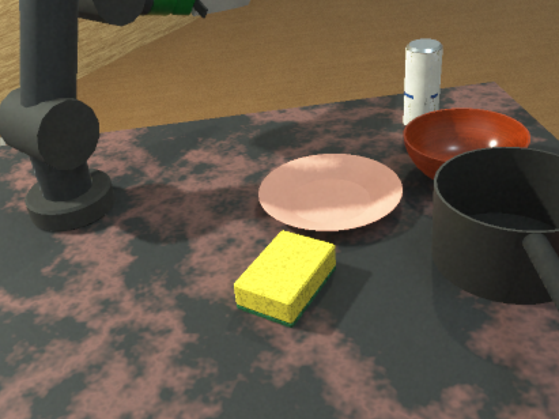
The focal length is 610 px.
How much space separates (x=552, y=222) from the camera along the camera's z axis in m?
0.751

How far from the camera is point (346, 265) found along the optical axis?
72.7 cm

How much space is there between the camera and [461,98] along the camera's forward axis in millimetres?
1073

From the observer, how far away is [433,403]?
1.839 ft

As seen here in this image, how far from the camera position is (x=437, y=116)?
90.5 cm

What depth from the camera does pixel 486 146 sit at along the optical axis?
0.894 meters

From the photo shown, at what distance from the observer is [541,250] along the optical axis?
1.864 ft

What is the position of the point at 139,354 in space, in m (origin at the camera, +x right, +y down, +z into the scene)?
(-0.146, 0.151, 0.633)

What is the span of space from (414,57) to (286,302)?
18.67 inches

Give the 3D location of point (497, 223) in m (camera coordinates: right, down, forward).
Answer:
(0.264, 0.017, 0.766)

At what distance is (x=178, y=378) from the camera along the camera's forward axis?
1.977ft

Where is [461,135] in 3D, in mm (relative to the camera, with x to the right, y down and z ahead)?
(265, -108, 911)

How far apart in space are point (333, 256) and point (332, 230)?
3.31 inches

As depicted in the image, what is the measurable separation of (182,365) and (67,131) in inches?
13.66

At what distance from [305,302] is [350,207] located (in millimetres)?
198

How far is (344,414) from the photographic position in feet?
1.827
